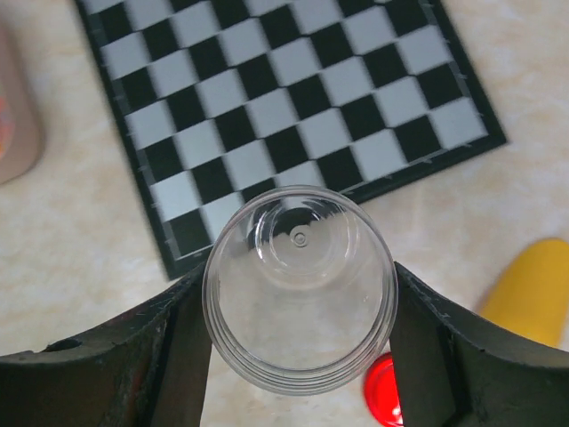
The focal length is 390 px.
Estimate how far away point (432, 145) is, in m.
0.326
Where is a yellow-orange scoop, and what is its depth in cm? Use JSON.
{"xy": [526, 302], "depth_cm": 30.0}
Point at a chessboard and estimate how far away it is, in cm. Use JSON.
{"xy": [273, 93], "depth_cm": 34.2}
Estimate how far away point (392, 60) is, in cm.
33.5
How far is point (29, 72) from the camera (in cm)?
39.0
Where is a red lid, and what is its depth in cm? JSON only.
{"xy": [380, 389], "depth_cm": 32.5}
